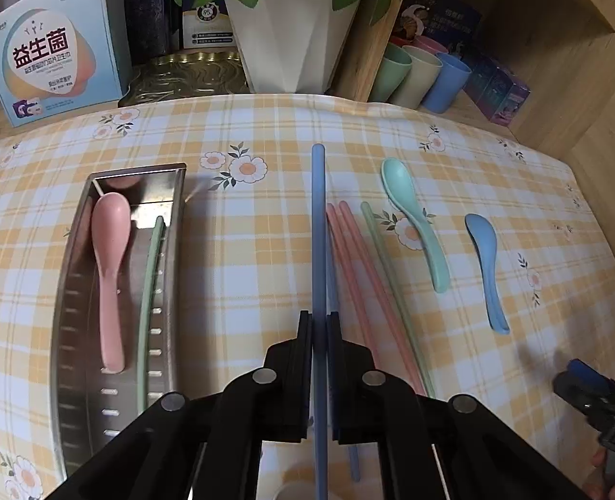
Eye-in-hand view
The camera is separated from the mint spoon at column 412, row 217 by 271 mm.
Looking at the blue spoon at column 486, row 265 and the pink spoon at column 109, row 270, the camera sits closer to the pink spoon.
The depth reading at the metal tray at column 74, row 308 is 167 mm.
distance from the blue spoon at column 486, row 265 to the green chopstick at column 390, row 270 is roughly 114 mm
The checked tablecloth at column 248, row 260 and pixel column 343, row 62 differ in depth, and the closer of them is the checked tablecloth at column 248, row 260.
